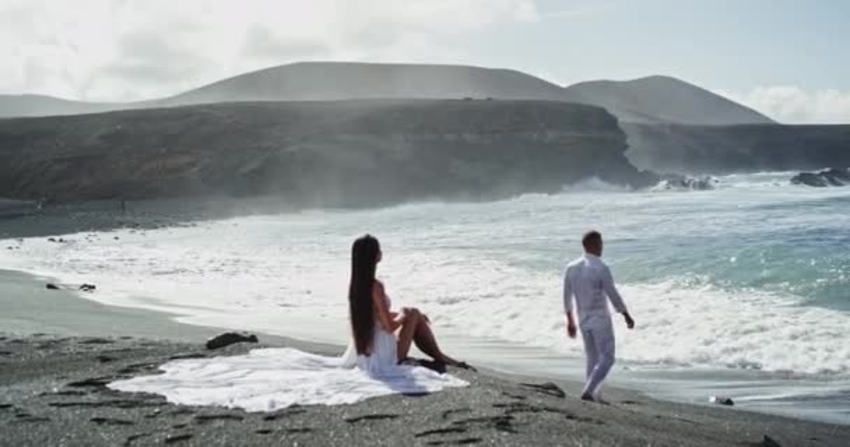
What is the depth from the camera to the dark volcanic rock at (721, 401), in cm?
919.5
